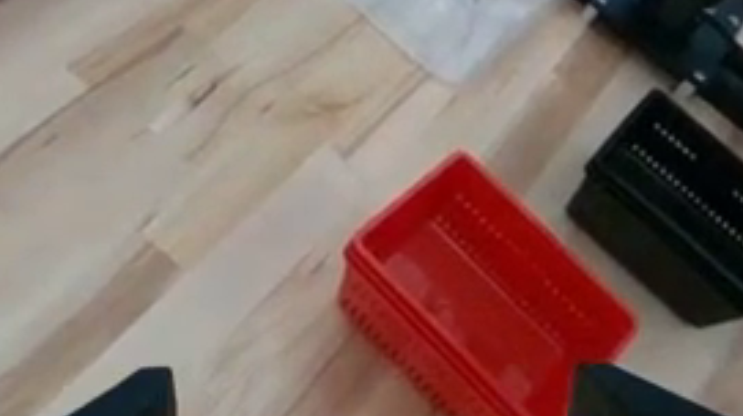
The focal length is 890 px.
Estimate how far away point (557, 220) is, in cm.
65.4
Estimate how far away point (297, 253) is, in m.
0.562
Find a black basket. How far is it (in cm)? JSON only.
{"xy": [675, 203], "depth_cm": 63.9}
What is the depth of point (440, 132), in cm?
65.9
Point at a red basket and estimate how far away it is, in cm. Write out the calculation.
Location: (467, 294)
Opposite edges: (412, 377), (554, 236)
Size in pixels = sqrt((554 - 412)^2 + (377 - 236)^2) = 200 px
True size: about 12.7 cm
Distance = focal length * true size / size in pixels = 890 * 12.7 / 200 = 56.5 cm
